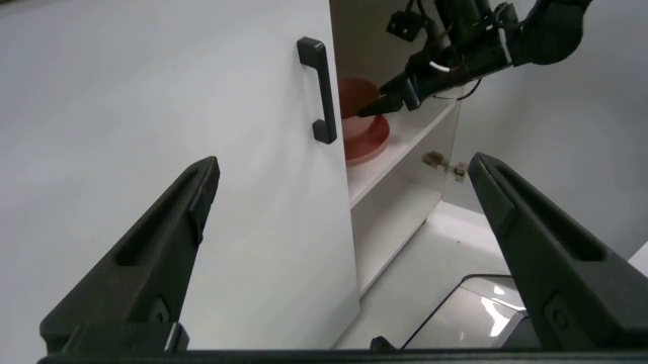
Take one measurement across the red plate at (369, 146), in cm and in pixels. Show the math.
True span ≈ 4.7 cm
Edges: (360, 134), (376, 155)
Span in the image = √((376 - 360)² + (155 - 134)²) = 26 px
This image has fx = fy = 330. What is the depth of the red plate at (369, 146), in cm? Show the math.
Distance = focal length × true span / span in the image = 330 × 4.7 / 26 = 59.7 cm
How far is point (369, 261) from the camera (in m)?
0.75
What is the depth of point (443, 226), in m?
0.94
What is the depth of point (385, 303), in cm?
79.7
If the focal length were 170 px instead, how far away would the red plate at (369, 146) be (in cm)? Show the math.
Distance = focal length × true span / span in the image = 170 × 4.7 / 26 = 30.7 cm
